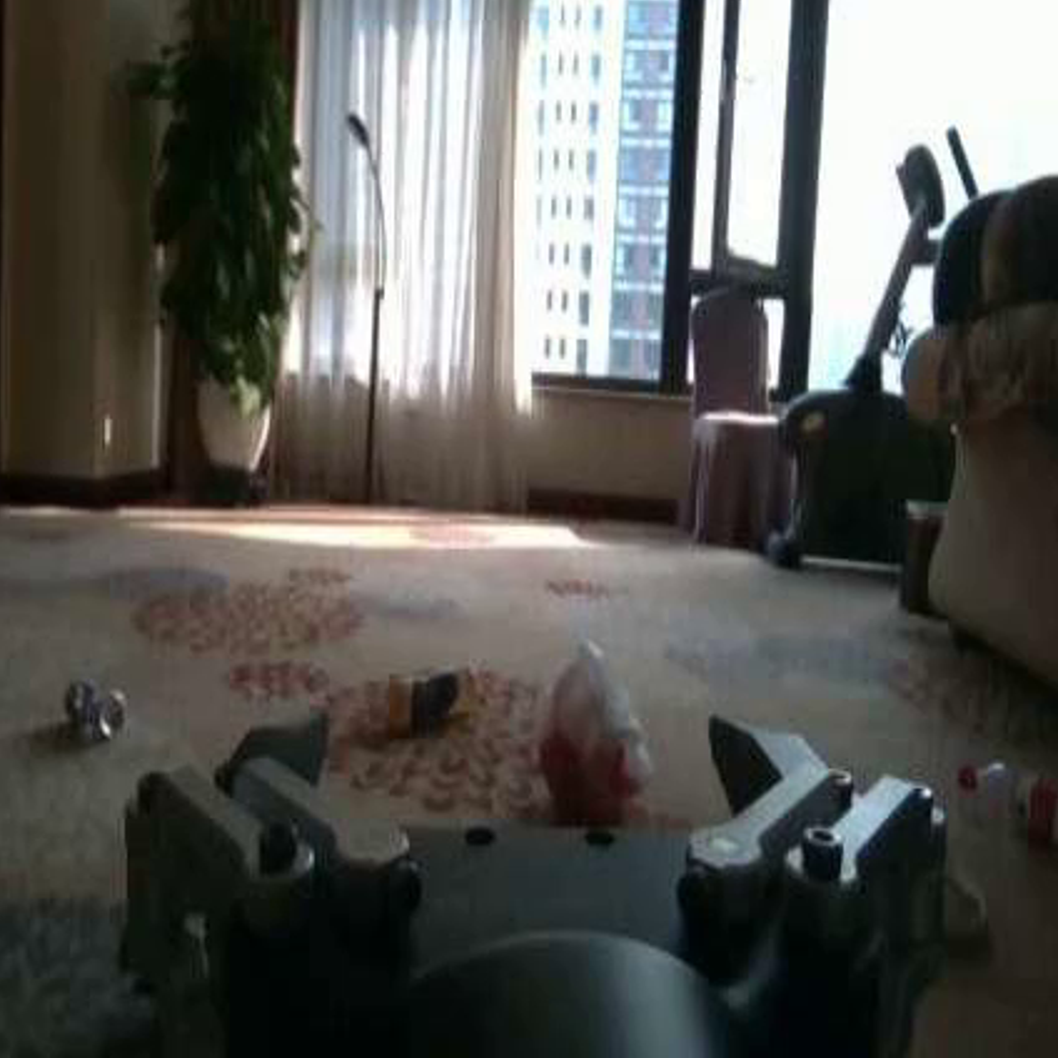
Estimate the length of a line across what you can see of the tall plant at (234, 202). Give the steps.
True size ≈ 62.6 cm
Edges: (151, 214), (299, 193)
Size in the image = √((299 - 151)² + (214 - 193)²) = 149 px
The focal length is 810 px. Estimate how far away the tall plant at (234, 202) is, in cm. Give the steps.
Distance from the camera = focal length × true size / size in the image = 810 × 62.6 / 149 = 340.3 cm
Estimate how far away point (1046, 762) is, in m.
1.446
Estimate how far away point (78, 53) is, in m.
3.215
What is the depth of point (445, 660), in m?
1.783
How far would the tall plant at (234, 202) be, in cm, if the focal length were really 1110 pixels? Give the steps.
Distance from the camera = focal length × true size / size in the image = 1110 × 62.6 / 149 = 466.3 cm
